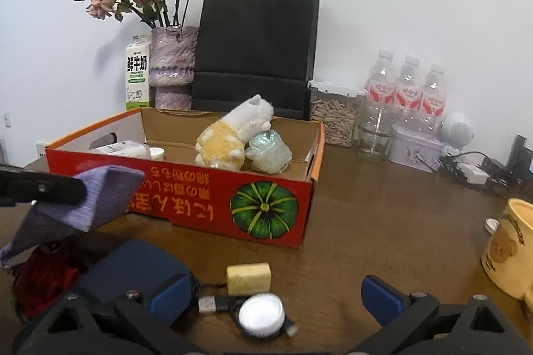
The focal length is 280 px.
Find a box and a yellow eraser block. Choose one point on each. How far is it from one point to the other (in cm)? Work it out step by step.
Box: at (186, 199), depth ≈ 24.8 cm
Yellow eraser block: at (248, 278), depth ≈ 19.4 cm
Difference in the image plane ≈ 8.6 cm
Depth difference = 24.8 - 19.4 = 5.4 cm
Straight-line distance = sqrt(difference in the image plane^2 + depth difference^2) = sqrt(8.6^2 + 5.4^2) = 10.2 cm
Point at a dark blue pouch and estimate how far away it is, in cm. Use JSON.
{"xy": [133, 271], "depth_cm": 16.6}
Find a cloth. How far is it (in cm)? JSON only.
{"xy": [100, 195], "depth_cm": 17.6}
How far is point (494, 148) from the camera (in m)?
0.556
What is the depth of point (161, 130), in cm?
45.9
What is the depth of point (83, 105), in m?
0.789
